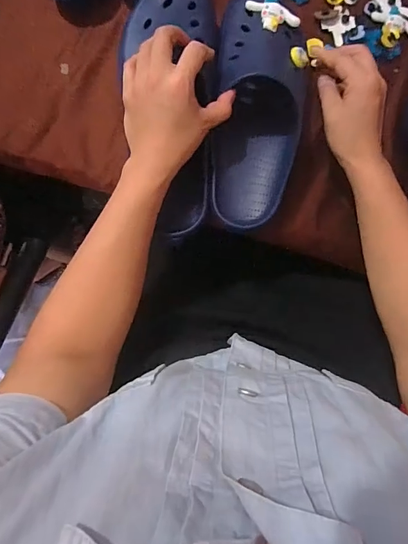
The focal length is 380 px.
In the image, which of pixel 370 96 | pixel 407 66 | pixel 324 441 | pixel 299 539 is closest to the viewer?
pixel 299 539

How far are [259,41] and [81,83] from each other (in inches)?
9.04

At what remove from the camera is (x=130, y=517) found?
196mm

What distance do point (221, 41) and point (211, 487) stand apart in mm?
442

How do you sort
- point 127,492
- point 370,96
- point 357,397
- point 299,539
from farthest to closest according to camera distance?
point 370,96
point 357,397
point 127,492
point 299,539

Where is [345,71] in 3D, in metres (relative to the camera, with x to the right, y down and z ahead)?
(0.152, -0.215, 0.402)

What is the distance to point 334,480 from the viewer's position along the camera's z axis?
0.221m

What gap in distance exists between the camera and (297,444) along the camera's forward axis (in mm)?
249

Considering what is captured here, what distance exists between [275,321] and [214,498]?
33.6 cm

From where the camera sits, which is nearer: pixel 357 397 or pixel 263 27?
pixel 357 397

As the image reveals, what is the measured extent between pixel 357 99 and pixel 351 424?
0.323 m

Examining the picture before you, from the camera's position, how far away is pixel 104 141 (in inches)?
19.52

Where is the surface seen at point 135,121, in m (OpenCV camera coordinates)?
(-0.069, -0.154, 0.390)

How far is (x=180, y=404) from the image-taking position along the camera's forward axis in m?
0.272

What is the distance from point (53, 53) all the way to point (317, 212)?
396mm

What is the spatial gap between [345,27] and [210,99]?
23.5cm

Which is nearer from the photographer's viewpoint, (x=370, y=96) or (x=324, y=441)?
(x=324, y=441)

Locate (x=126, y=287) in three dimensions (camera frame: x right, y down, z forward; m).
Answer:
(-0.079, 0.016, 0.393)

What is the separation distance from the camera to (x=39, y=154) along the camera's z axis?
0.480 m

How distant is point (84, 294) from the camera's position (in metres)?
0.375

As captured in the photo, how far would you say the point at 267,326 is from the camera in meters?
0.526

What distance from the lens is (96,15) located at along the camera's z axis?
48.8cm

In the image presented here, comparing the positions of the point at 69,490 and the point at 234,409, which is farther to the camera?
the point at 234,409
